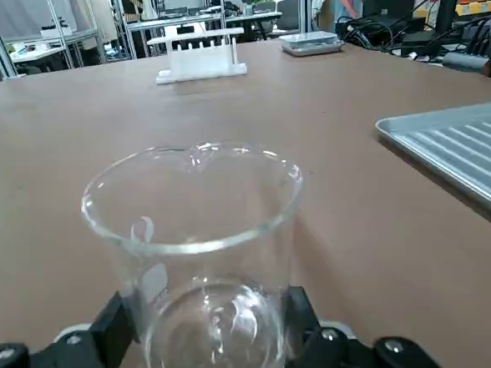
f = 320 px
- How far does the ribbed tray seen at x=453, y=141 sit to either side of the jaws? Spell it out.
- Right by twenty-four centimetres.
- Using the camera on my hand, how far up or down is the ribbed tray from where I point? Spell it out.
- Up by seven centimetres.
